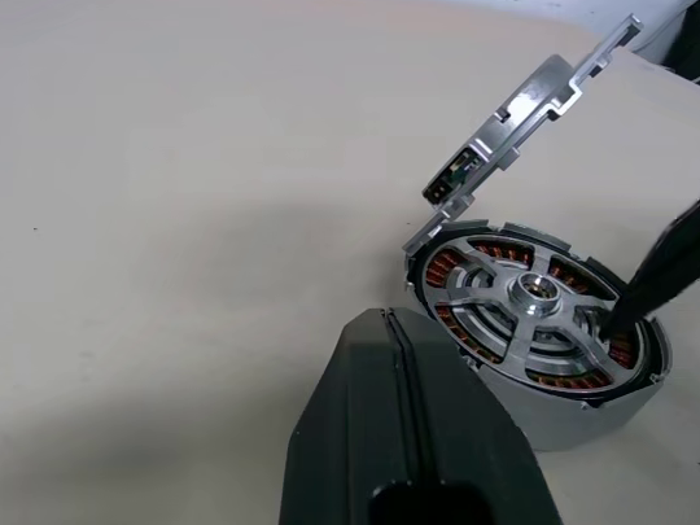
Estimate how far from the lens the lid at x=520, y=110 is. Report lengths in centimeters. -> 14.1 cm
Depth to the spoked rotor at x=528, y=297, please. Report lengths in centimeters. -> 17.2 cm
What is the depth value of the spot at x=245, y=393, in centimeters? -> 15.3 cm
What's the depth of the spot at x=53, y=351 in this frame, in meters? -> 0.150 m
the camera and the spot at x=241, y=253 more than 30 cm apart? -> no
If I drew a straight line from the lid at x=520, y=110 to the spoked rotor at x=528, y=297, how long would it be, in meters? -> 0.063 m
